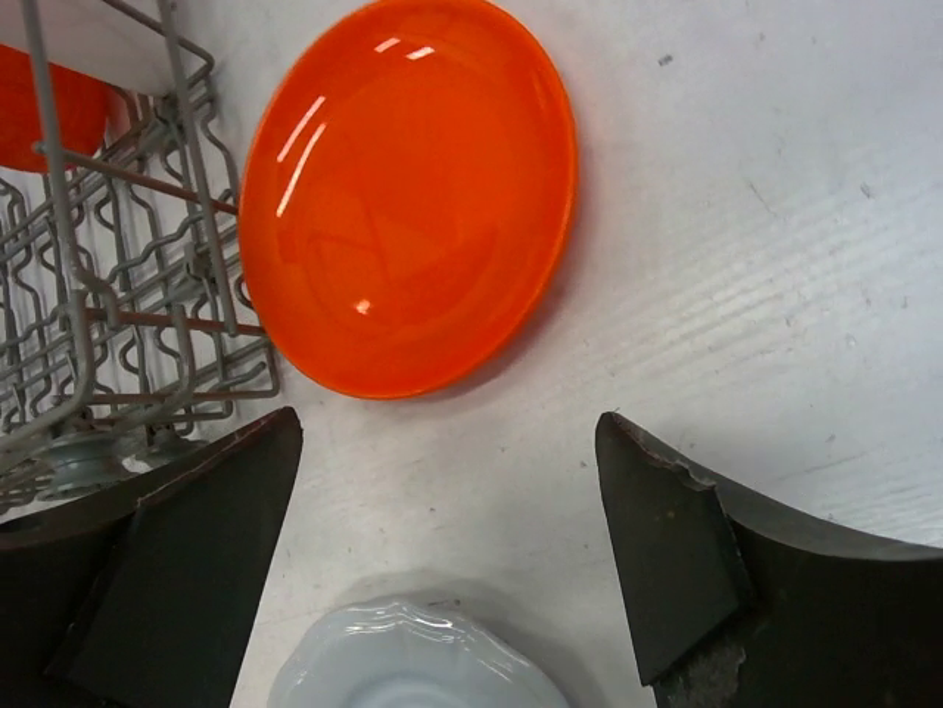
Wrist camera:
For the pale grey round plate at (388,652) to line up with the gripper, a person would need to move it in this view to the right.
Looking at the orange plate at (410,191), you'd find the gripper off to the right in this shot.
